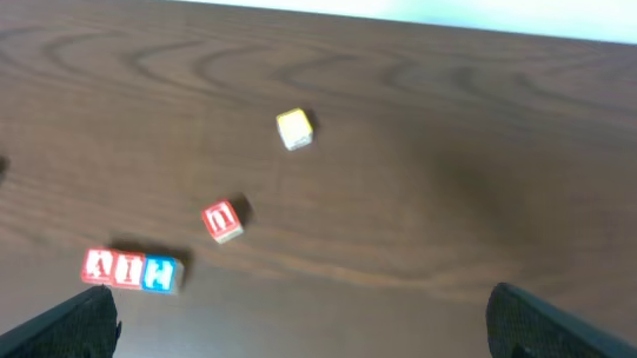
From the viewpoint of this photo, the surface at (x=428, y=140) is 46.2 centimeters away.
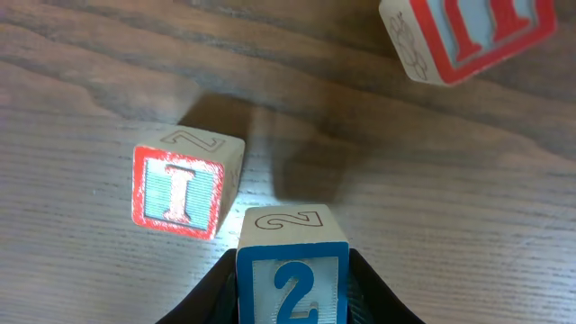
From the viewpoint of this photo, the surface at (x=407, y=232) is 12.9 centimeters away.
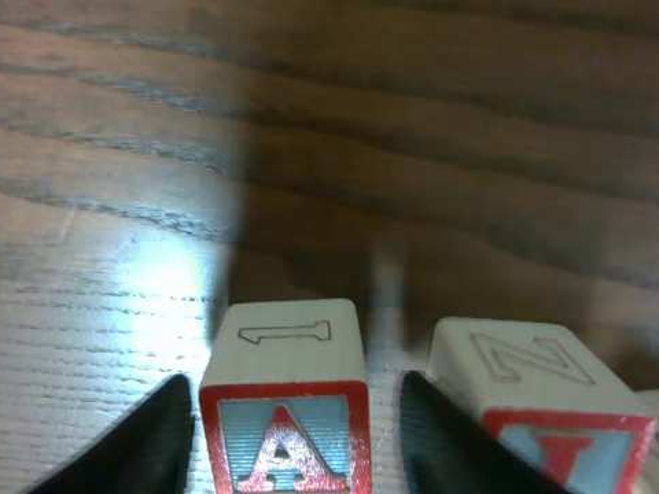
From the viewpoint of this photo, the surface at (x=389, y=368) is 11.0 centimeters away.
